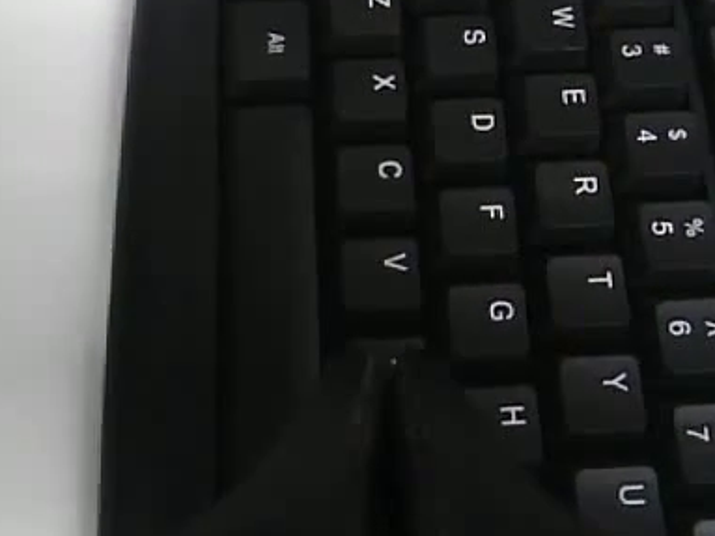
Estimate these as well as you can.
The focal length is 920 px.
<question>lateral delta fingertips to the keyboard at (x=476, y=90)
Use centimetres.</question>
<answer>2.0 centimetres right</answer>
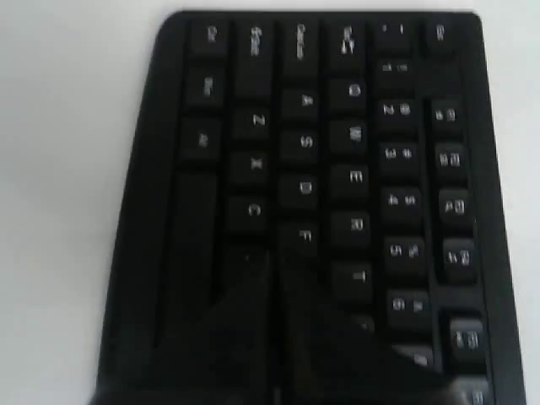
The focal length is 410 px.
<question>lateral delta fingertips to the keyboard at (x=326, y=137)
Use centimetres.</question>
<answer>2.2 centimetres right</answer>
